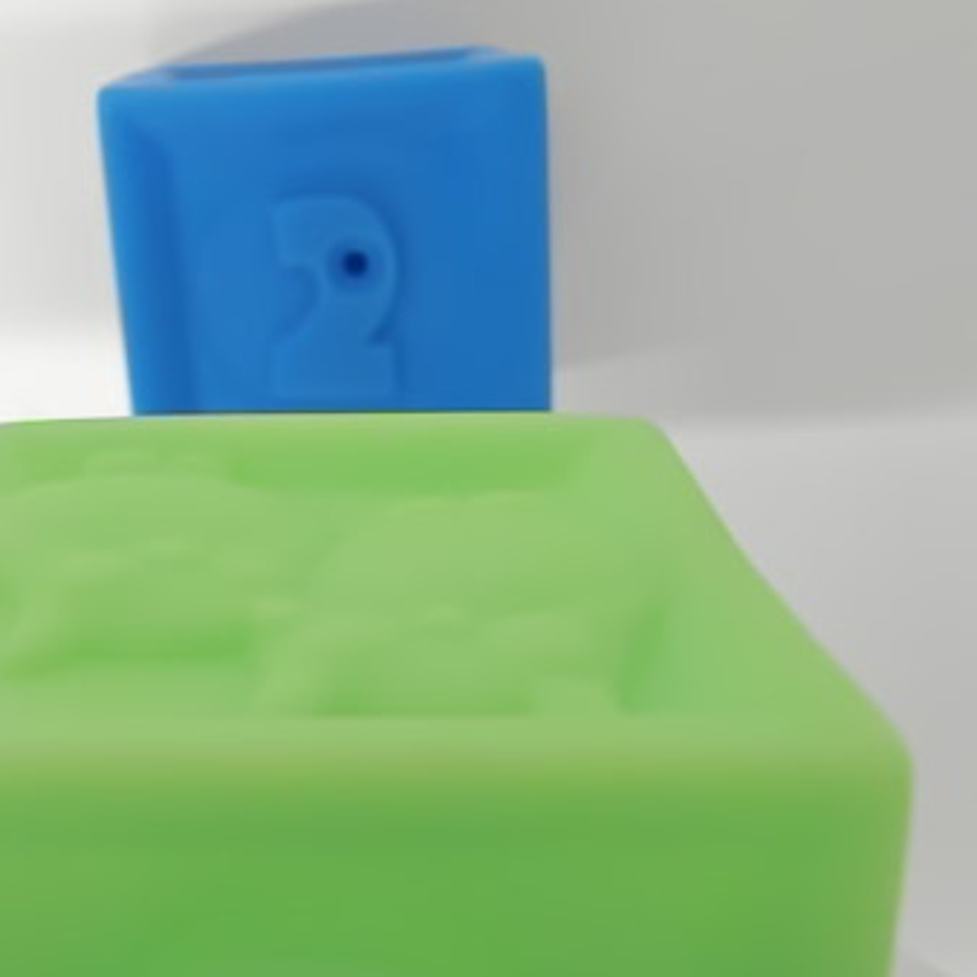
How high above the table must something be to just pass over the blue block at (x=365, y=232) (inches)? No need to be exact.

Approximately 2 inches

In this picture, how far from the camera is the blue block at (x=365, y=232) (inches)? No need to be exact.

Approximately 7 inches

